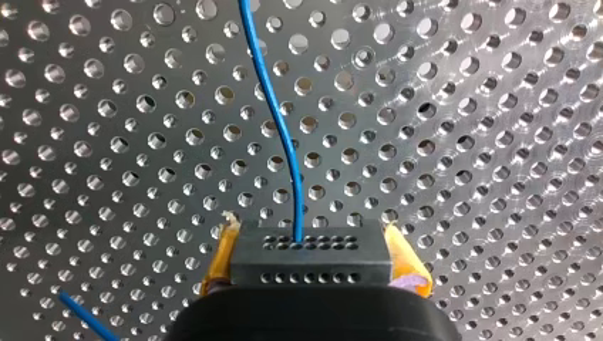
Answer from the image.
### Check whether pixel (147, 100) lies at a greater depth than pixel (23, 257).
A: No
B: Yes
A: No

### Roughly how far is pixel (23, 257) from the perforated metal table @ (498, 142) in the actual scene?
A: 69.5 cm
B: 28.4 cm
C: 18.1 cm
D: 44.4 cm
B: 28.4 cm

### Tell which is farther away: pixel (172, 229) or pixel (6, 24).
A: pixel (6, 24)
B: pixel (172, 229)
B: pixel (172, 229)

